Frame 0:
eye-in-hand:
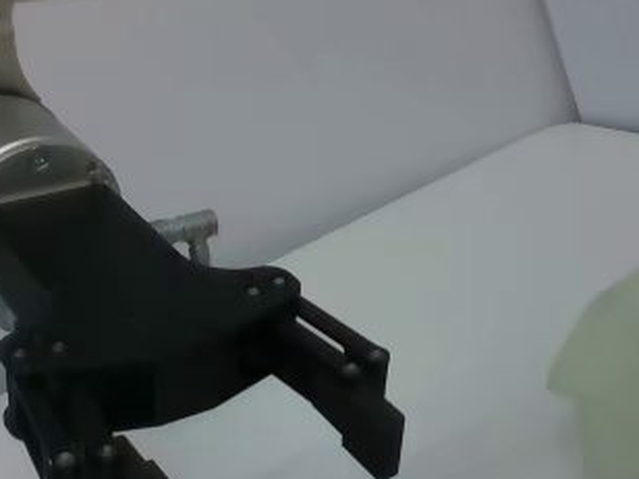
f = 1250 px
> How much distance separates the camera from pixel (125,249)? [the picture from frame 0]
36 cm
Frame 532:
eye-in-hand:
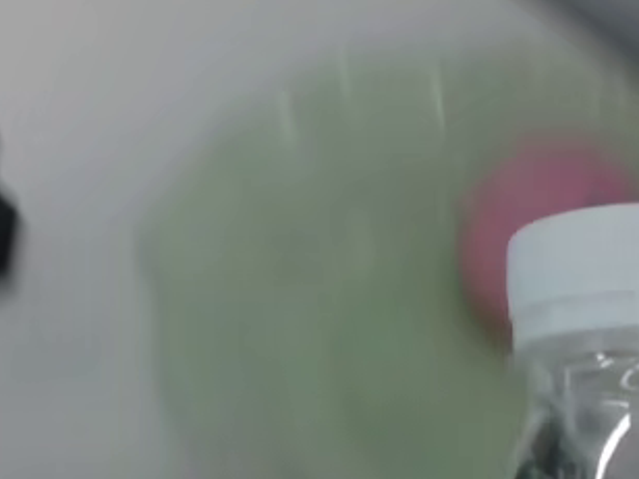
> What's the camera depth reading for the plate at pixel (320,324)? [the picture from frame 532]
46 cm
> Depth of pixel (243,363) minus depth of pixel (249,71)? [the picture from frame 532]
-17 cm
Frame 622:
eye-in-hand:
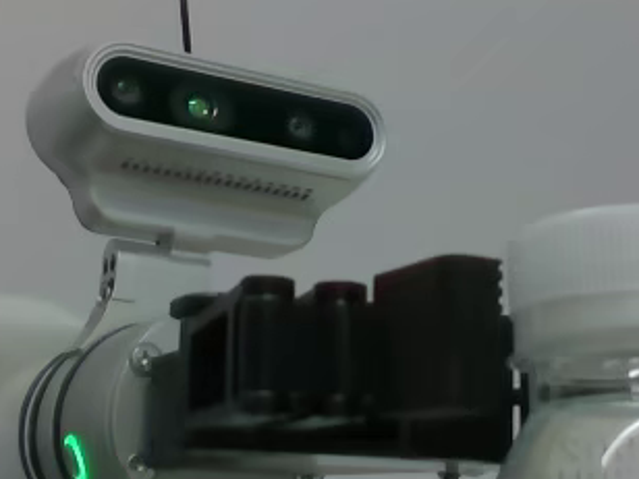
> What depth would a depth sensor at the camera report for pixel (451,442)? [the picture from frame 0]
56 cm
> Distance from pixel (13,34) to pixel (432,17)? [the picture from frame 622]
24 cm
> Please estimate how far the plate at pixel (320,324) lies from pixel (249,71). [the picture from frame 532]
18 cm
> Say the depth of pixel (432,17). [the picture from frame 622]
75 cm
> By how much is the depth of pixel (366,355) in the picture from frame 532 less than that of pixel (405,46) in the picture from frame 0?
44 cm
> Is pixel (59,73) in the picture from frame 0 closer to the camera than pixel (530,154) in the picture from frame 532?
No
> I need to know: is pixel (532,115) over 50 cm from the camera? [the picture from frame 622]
Yes
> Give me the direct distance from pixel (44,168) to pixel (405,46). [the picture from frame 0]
54 cm
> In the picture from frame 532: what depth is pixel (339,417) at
43 cm
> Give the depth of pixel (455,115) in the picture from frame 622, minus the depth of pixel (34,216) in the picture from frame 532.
23 cm
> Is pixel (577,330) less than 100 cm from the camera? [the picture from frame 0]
Yes
